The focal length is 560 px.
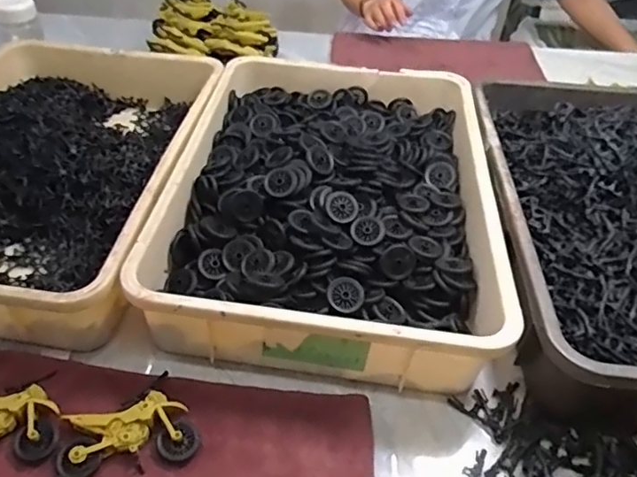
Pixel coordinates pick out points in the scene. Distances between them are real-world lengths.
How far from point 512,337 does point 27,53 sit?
2.620 ft

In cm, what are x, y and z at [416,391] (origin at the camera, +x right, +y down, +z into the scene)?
(9.3, 14.7, 54.6)

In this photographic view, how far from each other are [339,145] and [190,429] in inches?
15.61

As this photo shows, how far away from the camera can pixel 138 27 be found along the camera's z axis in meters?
1.241

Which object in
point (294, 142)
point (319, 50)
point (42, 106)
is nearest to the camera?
point (294, 142)

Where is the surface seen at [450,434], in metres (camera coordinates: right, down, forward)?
(0.119, 0.179, 0.520)

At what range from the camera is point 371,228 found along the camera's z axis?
0.631 meters

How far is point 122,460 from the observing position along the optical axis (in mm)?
464

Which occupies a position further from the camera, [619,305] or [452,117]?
[452,117]

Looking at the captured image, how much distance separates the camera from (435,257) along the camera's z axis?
618mm

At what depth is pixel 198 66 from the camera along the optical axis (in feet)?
2.820

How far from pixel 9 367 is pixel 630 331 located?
2.020 ft

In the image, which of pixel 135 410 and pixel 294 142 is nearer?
pixel 135 410

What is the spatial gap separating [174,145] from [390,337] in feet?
1.160

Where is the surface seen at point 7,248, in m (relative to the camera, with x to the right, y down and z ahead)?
(-0.369, 0.012, 0.633)

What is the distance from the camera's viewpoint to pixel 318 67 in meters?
0.863

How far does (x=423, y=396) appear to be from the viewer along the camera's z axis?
21.58 inches

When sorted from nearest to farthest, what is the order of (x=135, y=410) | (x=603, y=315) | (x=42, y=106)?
(x=135, y=410)
(x=603, y=315)
(x=42, y=106)

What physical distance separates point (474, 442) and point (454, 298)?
14.2 centimetres

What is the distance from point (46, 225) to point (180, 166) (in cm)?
18.4

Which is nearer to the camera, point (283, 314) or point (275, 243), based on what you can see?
point (283, 314)

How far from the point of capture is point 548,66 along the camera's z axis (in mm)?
1141

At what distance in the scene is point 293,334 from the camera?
50.4 cm
